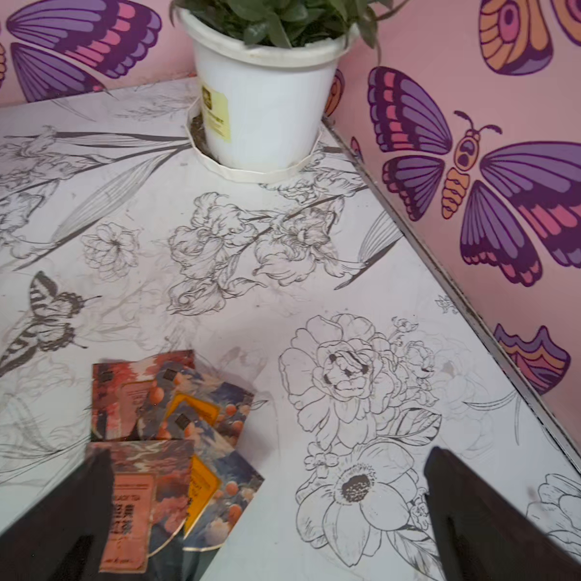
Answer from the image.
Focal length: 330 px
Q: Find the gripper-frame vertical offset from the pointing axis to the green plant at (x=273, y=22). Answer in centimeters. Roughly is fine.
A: The gripper should go 14 cm up.
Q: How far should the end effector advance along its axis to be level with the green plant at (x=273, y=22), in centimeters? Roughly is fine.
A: 21 cm more.
